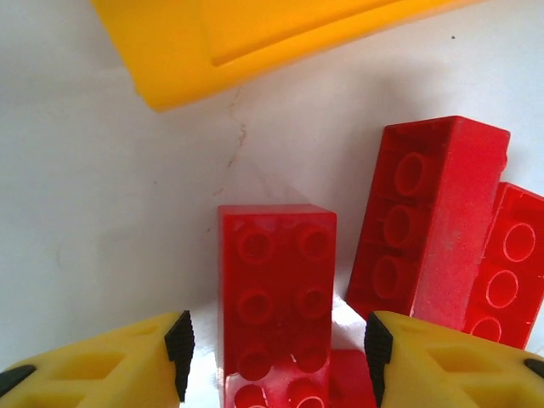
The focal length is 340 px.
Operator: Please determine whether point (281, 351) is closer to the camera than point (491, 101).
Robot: Yes.
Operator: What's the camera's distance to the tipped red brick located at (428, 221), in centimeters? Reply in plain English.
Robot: Approximately 8.8 cm.
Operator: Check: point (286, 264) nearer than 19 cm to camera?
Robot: Yes.
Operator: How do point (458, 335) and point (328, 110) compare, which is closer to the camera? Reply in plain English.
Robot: That's point (458, 335).
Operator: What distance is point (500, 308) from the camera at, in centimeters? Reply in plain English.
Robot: Around 10.6 cm.
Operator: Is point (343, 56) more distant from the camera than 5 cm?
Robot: Yes.
